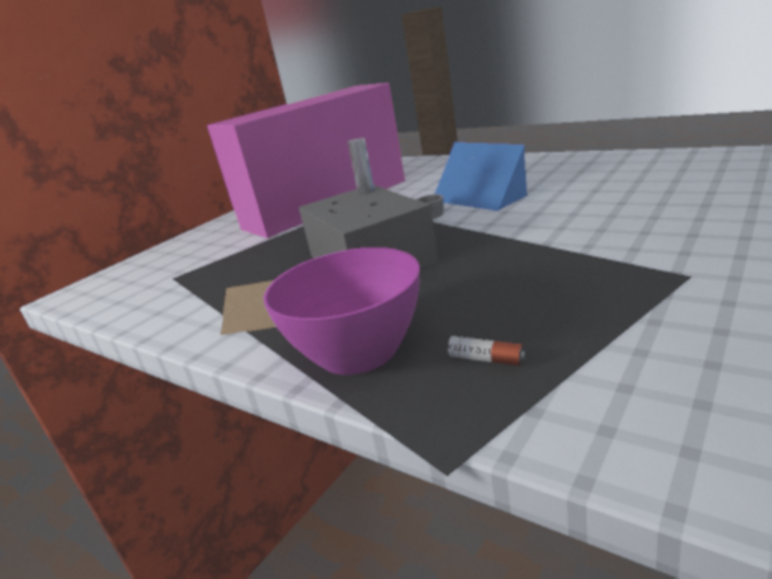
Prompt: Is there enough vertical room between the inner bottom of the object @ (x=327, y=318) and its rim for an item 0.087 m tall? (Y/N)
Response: N.

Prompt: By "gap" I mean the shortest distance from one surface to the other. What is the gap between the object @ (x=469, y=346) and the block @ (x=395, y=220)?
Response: 0.144 m.

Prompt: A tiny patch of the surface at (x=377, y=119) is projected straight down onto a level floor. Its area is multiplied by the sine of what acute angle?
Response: 0°.

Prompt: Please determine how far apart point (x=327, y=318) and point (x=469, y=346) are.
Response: 0.100 m.

